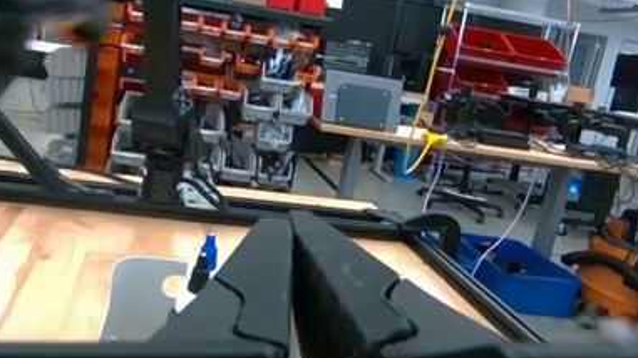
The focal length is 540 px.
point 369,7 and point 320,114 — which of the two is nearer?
point 320,114

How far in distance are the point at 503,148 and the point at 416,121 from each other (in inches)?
18.25

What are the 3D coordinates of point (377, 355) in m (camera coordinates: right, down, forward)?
(0.006, 0.019, 0.061)

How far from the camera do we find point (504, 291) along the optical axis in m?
2.60

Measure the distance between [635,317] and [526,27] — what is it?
11.666 ft

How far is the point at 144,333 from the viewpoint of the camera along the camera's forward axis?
1.395 ft

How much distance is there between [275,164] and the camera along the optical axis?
2.42m

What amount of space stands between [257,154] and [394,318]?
92.24 inches

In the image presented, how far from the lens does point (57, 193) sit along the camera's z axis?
683 millimetres

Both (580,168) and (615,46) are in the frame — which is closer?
(580,168)

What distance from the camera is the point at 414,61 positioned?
4891 mm

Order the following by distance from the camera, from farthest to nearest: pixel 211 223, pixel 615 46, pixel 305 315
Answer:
pixel 615 46, pixel 211 223, pixel 305 315

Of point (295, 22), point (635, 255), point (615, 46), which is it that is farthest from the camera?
point (615, 46)

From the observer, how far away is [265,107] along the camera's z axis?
7.589 feet

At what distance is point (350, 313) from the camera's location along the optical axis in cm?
6.9

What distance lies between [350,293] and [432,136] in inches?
96.37

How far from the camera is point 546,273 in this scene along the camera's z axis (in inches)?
111.24

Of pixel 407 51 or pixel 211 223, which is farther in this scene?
pixel 407 51

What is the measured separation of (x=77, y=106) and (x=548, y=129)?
9.508 ft

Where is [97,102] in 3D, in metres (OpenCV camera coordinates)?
(-1.056, -0.362, 2.445)

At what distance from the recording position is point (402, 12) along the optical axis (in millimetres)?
4878

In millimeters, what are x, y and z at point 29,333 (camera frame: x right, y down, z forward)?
(-236, 127, 419)
